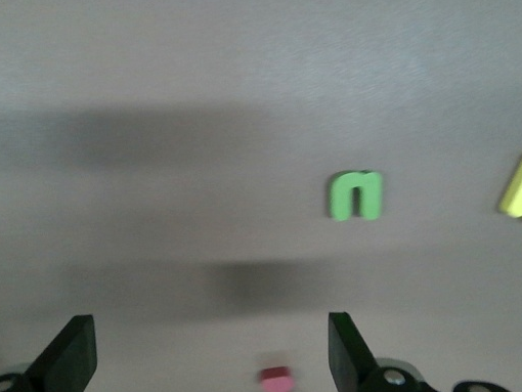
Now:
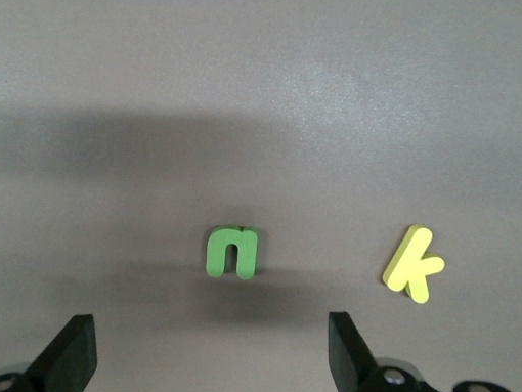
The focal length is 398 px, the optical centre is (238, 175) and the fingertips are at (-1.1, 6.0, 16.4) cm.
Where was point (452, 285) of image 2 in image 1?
out of view
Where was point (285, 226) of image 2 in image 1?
[404, 165]
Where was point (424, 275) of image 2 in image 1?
out of view
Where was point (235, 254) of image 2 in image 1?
[358, 197]
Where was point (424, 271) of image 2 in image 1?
out of view
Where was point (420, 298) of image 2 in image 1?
out of view
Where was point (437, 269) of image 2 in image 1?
out of view
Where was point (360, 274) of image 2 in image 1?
[480, 204]
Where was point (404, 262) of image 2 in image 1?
out of view
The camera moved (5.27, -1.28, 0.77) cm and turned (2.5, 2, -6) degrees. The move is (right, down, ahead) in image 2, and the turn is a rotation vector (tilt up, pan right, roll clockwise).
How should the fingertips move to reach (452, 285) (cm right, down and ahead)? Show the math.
In image 1: out of view, so can't triangulate
Estimated depth ~ 19.5 cm
Right of the camera = (x - centre x) * depth / focal length = (452 - 238) * 19.5 / 398 = 10.5 cm
Down from the camera = (y - centre y) * depth / focal length = (285 - 175) * 19.5 / 398 = 5.4 cm
From the fingertips = (right, down, depth) - fingertips = (10.5, 5.4, 19.5) - (-1.1, 6.0, 16.4) = (11.6, -0.6, 3.1) cm
Would the fingertips close on that exact spot? no
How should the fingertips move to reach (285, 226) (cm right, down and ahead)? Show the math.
In image 1: (404, 165)
Lens distortion: small
Corrected for the turn = (404, 165) rotated by (-2.5, -2, 6) degrees = (387, 199)
Parallax in x = 387 - 285 = 102 px
Pixels from centre = 387 - 238 = 149 px
Depth = (focal length * move right - pixels from centre * move ahead) / parallax = (398 * 5.27 - 149 * 0.77) / 102 = (2097.46 - 114.73) / 102 = 1982.73 / 102 = 19.4 cm
Right of the camera = (x - centre x) * depth / focal length = (285 - 238) * 19.4 / 398 = 2.3 cm
Down from the camera = (y - centre y) * depth / focal length = (226 - 175) * 19.4 / 398 = 2.5 cm
From the fingertips = (right, down, depth) - fingertips = (2.3, 2.5, 19.4) - (-1.1, 6.0, 16.4) = (3.4, -3.5, 3.0) cm
Would the fingertips close on that exact spot? no
